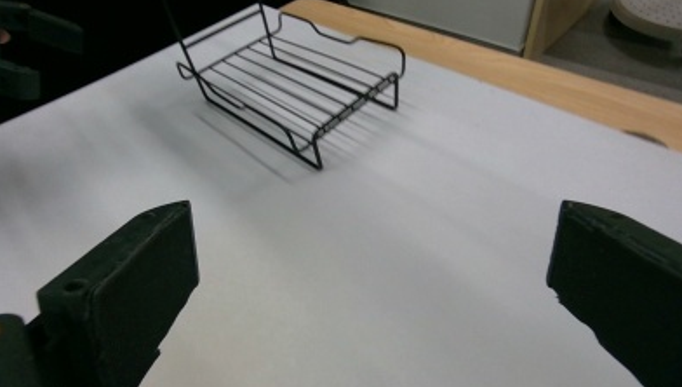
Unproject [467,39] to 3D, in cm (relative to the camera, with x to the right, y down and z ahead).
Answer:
(50.4, -61.7, 150.5)

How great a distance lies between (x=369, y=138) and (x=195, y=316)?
0.689 ft

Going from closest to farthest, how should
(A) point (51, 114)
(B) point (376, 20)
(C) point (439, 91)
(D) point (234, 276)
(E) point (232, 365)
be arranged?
1. (E) point (232, 365)
2. (D) point (234, 276)
3. (C) point (439, 91)
4. (A) point (51, 114)
5. (B) point (376, 20)

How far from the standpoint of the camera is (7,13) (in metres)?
0.304

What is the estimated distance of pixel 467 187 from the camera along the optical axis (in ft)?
0.993

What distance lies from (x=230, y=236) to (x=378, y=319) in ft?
0.440

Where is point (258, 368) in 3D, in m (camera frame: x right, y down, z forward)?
(-0.050, 0.106, 0.229)

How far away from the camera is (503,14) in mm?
1346

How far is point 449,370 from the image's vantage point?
0.216m

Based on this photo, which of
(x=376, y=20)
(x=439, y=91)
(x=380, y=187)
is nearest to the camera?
(x=380, y=187)

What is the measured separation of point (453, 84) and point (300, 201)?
21.1cm

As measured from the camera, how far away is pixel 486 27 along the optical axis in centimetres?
141.7

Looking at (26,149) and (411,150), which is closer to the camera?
(411,150)

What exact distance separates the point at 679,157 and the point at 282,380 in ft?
1.107

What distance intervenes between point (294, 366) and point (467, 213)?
0.162 m

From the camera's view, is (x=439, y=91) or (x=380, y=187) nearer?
(x=380, y=187)

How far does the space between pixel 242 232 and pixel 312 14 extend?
43.9 centimetres

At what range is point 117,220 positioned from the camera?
327mm

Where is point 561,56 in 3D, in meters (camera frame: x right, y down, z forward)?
(0.851, -0.529, 1.456)

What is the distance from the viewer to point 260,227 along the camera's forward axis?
30.2cm

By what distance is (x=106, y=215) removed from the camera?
333 mm

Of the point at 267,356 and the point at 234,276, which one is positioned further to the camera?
the point at 234,276

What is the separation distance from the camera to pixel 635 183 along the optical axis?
0.285 metres
